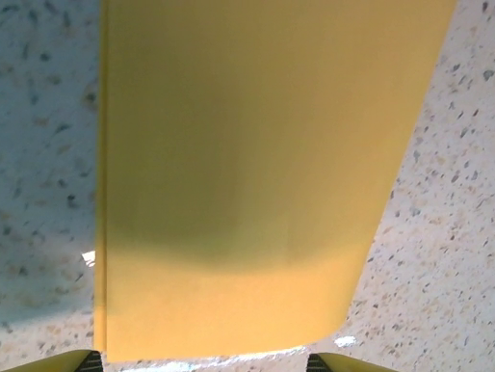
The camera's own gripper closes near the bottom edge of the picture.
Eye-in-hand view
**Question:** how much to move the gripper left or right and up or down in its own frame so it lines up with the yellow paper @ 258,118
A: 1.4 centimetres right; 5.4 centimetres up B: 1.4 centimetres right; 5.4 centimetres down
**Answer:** A

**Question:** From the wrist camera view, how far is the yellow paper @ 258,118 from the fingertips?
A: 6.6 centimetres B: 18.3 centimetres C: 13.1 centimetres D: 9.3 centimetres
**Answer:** A

